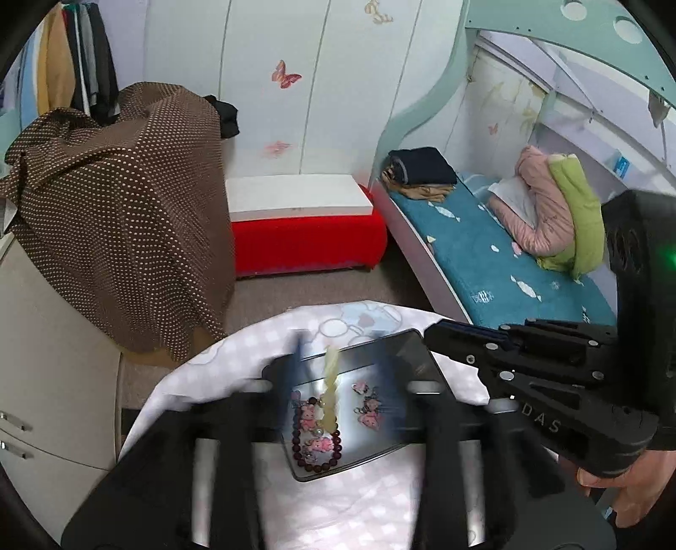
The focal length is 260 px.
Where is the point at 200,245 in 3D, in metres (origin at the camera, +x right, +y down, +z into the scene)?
(-0.345, -0.068, 0.581)

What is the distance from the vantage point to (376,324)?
0.308m

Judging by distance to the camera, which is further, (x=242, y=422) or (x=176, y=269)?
(x=176, y=269)

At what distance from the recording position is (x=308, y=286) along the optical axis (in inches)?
48.22

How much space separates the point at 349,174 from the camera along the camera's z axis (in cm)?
128.7

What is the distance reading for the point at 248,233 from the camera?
0.967 meters

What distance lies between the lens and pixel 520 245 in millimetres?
1029

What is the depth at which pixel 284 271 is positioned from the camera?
46.57 inches

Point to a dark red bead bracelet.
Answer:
(316,436)

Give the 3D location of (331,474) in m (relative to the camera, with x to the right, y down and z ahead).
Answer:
(-0.006, 0.183, 0.183)

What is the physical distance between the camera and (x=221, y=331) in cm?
61.5

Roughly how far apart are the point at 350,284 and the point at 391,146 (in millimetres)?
724

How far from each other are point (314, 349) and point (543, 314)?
95.4 centimetres

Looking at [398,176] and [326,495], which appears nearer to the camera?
[326,495]

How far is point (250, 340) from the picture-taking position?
0.876 feet

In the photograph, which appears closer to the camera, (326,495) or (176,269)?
(326,495)

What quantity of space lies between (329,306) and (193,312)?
44.7 cm

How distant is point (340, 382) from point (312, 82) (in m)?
1.123
